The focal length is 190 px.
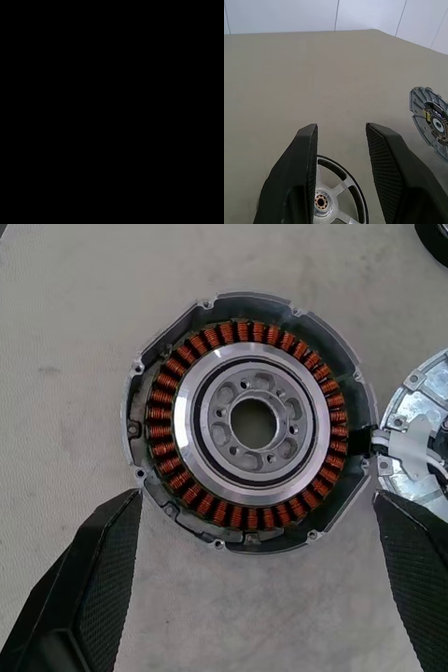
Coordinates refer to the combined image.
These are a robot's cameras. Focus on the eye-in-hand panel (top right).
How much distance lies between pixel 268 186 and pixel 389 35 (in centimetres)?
87.2

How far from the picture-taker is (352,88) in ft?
1.11

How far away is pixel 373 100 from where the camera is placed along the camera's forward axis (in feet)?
1.03

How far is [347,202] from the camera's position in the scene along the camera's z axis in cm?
15.9

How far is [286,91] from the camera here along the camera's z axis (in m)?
0.30

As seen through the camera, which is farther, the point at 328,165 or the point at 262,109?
the point at 262,109

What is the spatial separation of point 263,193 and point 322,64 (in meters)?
0.38

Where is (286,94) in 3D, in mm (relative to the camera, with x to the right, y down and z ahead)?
(-80, -28, 291)

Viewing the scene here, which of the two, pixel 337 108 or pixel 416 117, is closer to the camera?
pixel 416 117

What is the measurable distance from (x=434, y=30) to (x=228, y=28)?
0.87 meters

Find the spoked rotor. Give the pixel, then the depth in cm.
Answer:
(333,201), 13.0 cm

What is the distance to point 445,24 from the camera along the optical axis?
88.5 cm

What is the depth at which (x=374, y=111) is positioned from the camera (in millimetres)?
289

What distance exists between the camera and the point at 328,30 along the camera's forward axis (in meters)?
0.69

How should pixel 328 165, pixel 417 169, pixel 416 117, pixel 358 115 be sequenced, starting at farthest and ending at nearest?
pixel 358 115
pixel 416 117
pixel 328 165
pixel 417 169

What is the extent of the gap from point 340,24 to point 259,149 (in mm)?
635

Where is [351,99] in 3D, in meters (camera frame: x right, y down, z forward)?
(0.025, -0.020, 0.307)

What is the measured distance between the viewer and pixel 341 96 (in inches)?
12.17
